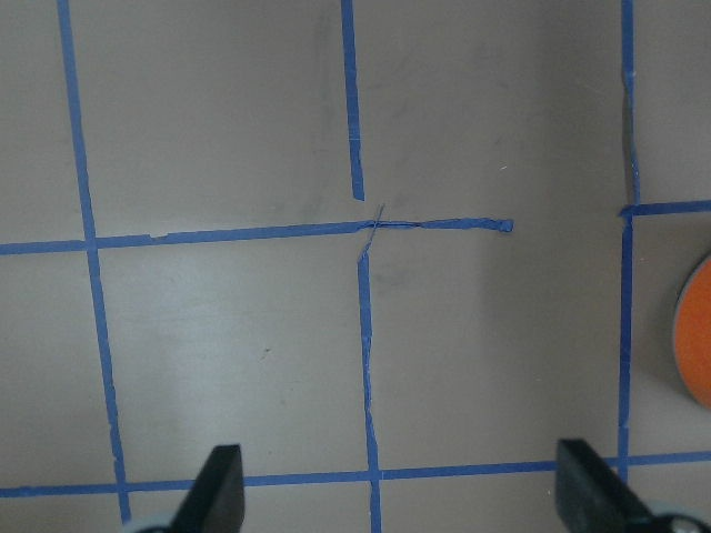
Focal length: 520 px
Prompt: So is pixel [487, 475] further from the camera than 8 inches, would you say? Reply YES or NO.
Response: YES

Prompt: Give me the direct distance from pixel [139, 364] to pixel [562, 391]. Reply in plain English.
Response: Measured in 3D, the distance from pixel [139, 364] to pixel [562, 391] is 15.4 inches.

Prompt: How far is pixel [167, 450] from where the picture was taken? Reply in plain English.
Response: Relative to the camera, pixel [167, 450] sits at a depth of 19.3 inches.

